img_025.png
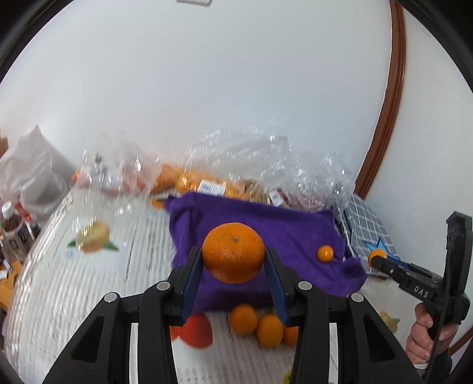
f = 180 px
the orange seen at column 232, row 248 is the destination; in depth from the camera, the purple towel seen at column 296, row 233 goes closer
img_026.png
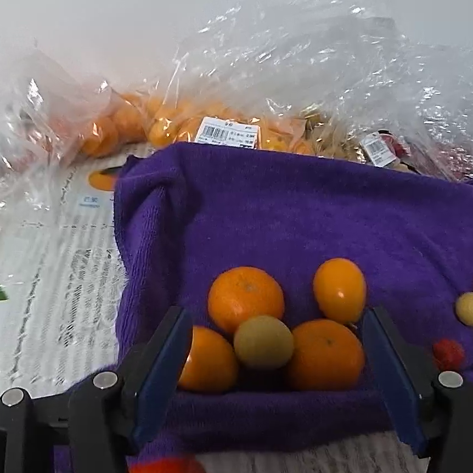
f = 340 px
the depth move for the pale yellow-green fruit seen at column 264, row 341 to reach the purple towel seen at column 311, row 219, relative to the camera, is farther
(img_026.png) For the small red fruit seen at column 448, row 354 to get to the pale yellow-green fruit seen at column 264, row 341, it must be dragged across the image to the left.
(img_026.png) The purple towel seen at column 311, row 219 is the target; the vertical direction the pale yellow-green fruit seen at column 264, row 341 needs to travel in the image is up.
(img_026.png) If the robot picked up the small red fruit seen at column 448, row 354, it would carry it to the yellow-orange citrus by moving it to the left in the frame.
